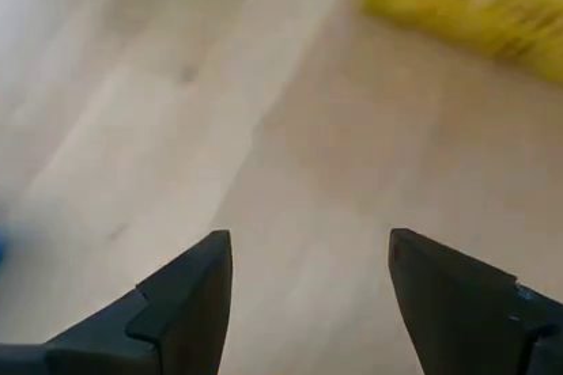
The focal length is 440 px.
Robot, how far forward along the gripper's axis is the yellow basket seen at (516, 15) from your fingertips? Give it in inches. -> Around 4.2 inches forward.
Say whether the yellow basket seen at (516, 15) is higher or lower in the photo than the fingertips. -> The yellow basket seen at (516, 15) is higher in the photo.
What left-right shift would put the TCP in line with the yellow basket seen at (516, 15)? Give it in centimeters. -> I'd say 9.7 centimeters right.
